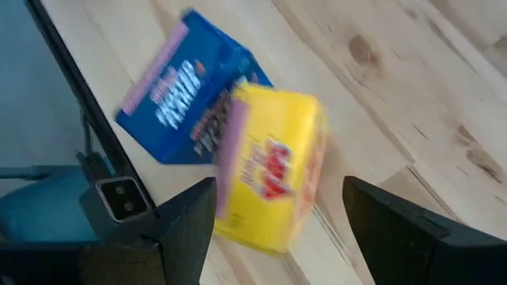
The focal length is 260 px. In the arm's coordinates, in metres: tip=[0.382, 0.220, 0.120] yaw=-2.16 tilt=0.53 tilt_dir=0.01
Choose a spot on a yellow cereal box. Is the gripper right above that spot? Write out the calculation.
Yellow cereal box: pixel (273, 142)
Where the gripper would land: (283, 186)
Gap right in the picture ≈ -0.003 m
Gap up in the picture ≈ 0.019 m
Picture right, in the arm's axes = (cos(yaw), sin(yaw)) = (cos(-2.16), sin(-2.16)) = (-0.556, -0.831)
Picture up, in the arm's axes = (-sin(yaw), cos(yaw)) = (0.831, -0.556)
Move = gap right * picture right + gap up * picture up = -0.003 * (-0.556, -0.831) + 0.019 * (0.831, -0.556) = (0.017, -0.008) m
New position = tip + move = (0.382, 0.220) + (0.017, -0.008) = (0.399, 0.212) m
Length of the move = sqrt(0.017^2 + (-0.008)^2) = 0.019 m
Lined up (within 0.02 m)? 0.019 < 0.02, so yes
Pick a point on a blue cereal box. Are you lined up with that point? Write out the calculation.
Blue cereal box: pixel (171, 115)
Where the gripper would land: (283, 186)
Gap right in the picture ≈ -0.054 m
Gap up in the picture ≈ 0.032 m
Picture right, in the arm's axes = (cos(yaw), sin(yaw)) = (cos(-2.16), sin(-2.16)) = (-0.556, -0.831)
Picture up, in the arm's axes = (-sin(yaw), cos(yaw)) = (0.831, -0.556)
Move = gap right * picture right + gap up * picture up = -0.054 * (-0.556, -0.831) + 0.032 * (0.831, -0.556) = (0.057, 0.027) m
New position = tip + move = (0.382, 0.220) + (0.057, 0.027) = (0.439, 0.247) m
Length of the move = sqrt(0.057^2 + 0.027^2) = 0.063 m
Lined up (within 0.02 m)? 0.063 >= 0.02, so no
